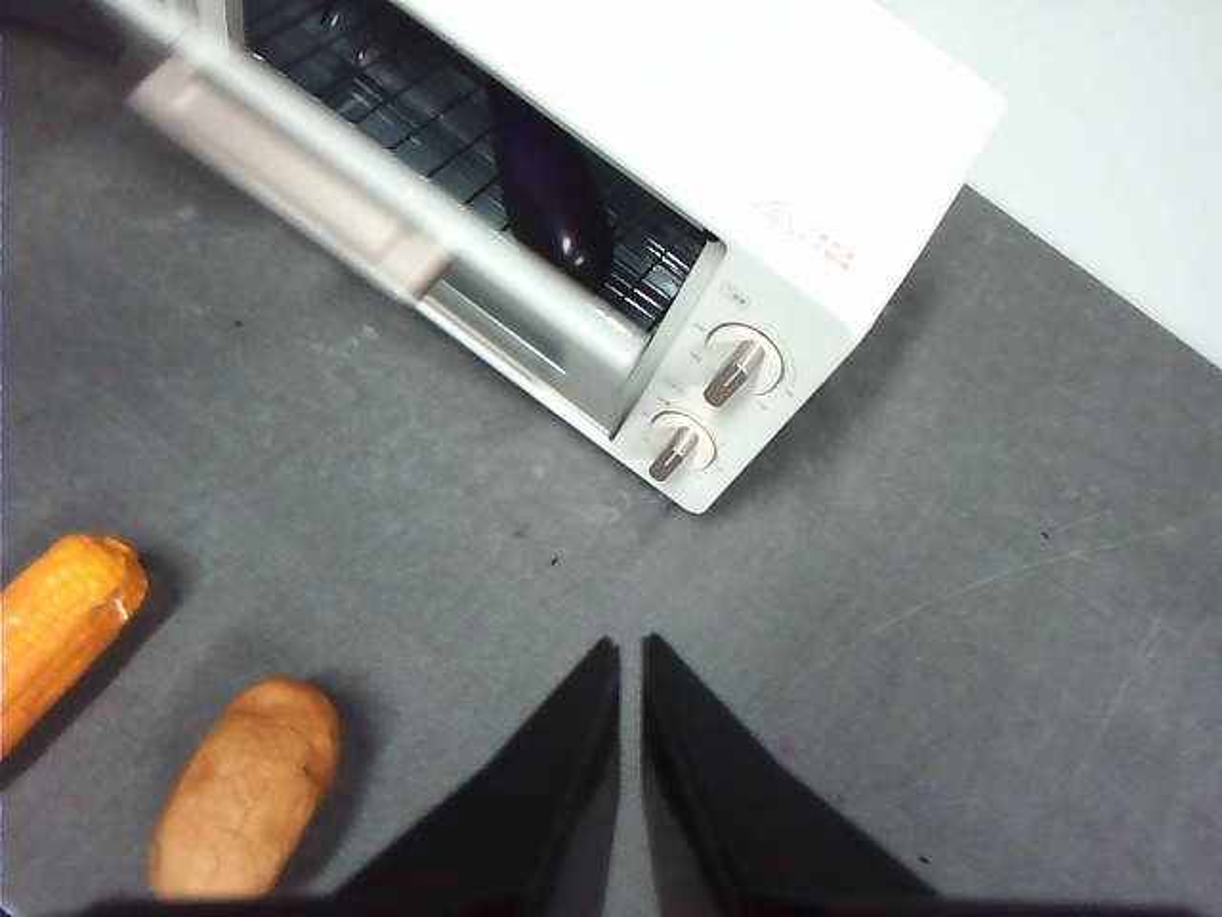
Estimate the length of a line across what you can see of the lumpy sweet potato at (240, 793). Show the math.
Actual size ≈ 5.0 cm
Opposite edges: (188, 763), (303, 830)
Size in pixels = √((303 − 188)² + (830 − 763)²) = 133 px
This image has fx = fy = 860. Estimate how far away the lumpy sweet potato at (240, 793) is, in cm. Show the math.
Distance from the camera = focal length × actual size / size in pixels = 860 × 5.0 / 133 = 32.3 cm
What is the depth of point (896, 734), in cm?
48.5
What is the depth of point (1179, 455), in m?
0.68
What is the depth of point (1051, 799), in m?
0.50
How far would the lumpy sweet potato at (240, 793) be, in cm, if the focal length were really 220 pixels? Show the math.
Distance from the camera = focal length × actual size / size in pixels = 220 × 5.0 / 133 = 8.3 cm
